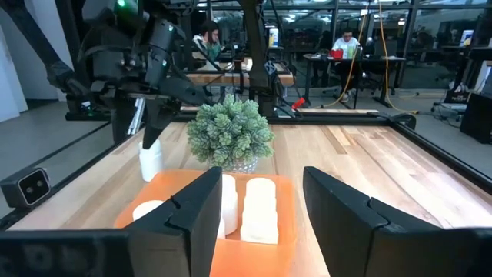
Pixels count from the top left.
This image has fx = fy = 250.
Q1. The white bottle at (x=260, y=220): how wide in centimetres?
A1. The true width of the white bottle at (x=260, y=220) is 3.3 cm.

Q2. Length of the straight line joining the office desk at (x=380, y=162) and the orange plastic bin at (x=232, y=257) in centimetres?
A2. The straight-line distance between the office desk at (x=380, y=162) and the orange plastic bin at (x=232, y=257) is 41.7 cm.

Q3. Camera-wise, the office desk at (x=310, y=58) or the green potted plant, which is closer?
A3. Of the green potted plant and the office desk at (x=310, y=58), the one nearer the lens is the green potted plant.

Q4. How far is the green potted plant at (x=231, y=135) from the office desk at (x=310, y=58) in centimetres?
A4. The distance of the green potted plant at (x=231, y=135) from the office desk at (x=310, y=58) is about 330.8 cm.

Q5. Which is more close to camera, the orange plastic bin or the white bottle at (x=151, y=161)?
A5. Of the orange plastic bin and the white bottle at (x=151, y=161), the lower depth value goes to the orange plastic bin.

